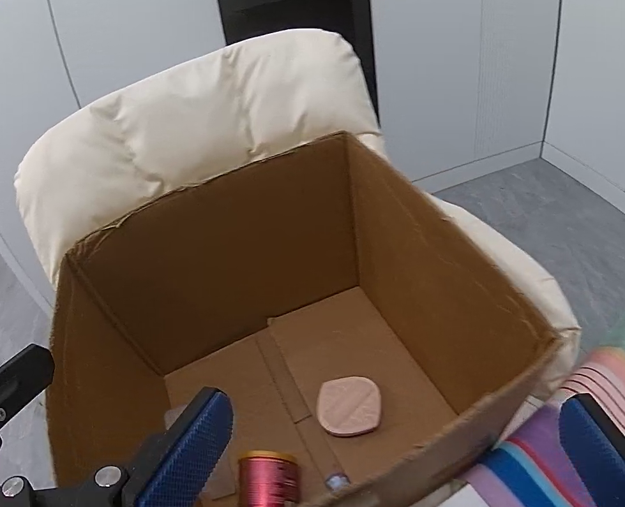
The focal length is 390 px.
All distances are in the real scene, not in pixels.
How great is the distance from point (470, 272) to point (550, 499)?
0.210 metres

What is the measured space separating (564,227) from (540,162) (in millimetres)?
421

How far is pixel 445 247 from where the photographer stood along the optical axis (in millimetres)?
267

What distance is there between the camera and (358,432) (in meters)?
0.340

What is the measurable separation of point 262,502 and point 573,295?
0.975m

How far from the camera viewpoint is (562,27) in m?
1.009

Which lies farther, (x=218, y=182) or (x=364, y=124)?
(x=364, y=124)

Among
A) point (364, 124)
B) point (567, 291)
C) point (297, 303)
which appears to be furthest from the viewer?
point (567, 291)

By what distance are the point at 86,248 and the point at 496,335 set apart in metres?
0.343

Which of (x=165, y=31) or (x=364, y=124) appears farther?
(x=165, y=31)

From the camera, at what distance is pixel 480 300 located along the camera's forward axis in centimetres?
24.4

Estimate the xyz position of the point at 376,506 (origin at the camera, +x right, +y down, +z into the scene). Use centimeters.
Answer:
(3.4, 15.8, 20.7)

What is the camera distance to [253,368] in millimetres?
436

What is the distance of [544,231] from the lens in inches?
42.59

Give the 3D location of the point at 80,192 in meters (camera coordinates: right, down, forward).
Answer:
(-0.296, -0.078, 0.427)

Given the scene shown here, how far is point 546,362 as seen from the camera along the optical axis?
6.69 inches

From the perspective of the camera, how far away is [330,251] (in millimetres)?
443

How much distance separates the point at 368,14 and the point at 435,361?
34.73 inches

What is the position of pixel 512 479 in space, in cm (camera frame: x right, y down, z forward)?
(16.0, 19.0, 25.7)

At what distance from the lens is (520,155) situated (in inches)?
53.51

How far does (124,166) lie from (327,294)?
0.316 m

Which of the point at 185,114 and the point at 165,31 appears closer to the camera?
the point at 185,114

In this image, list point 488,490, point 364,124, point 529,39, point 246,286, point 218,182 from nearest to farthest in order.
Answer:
point 488,490
point 218,182
point 246,286
point 364,124
point 529,39
